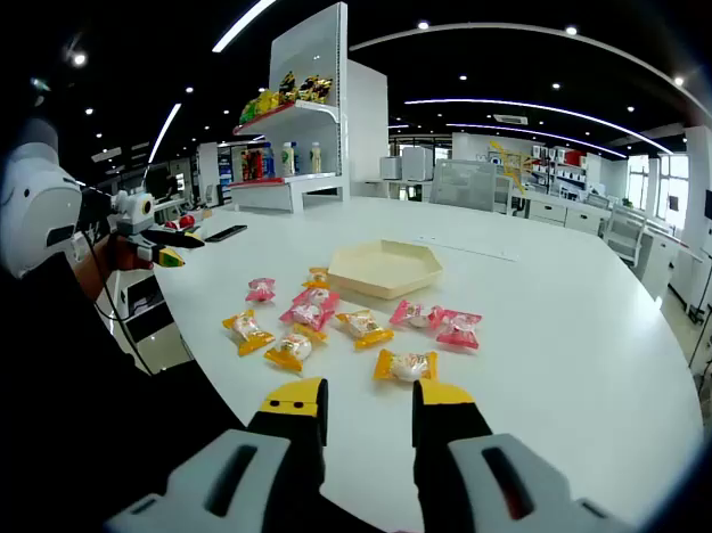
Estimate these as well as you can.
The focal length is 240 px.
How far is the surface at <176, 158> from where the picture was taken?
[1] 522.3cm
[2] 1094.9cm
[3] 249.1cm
1
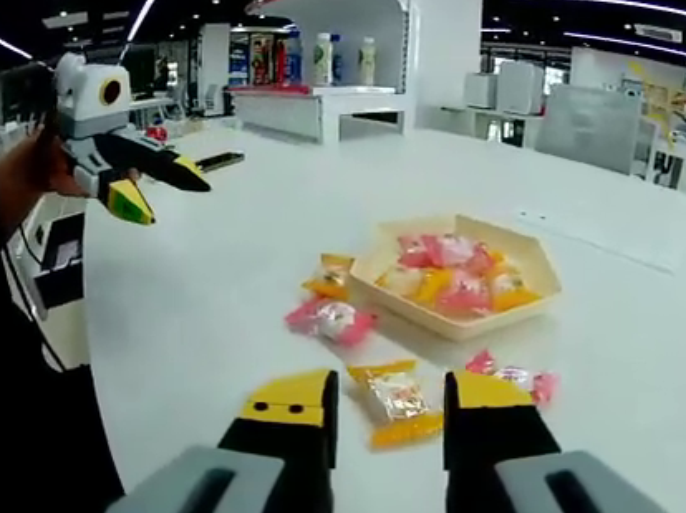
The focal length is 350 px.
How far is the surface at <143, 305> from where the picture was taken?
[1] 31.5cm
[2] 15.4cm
1
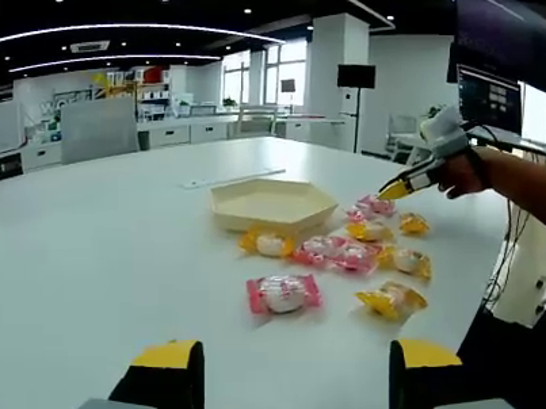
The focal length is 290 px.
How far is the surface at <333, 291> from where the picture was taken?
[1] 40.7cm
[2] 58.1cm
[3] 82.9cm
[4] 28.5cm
4
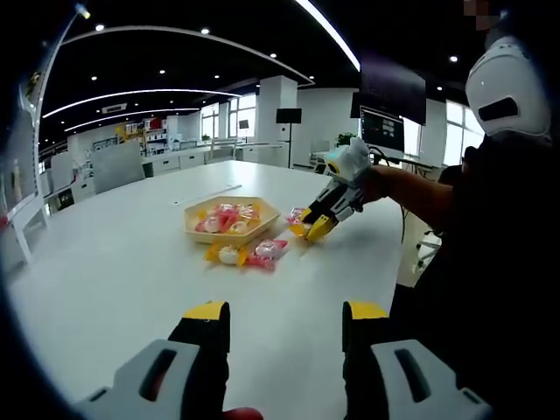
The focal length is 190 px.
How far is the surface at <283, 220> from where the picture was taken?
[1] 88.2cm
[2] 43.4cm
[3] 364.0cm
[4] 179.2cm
2
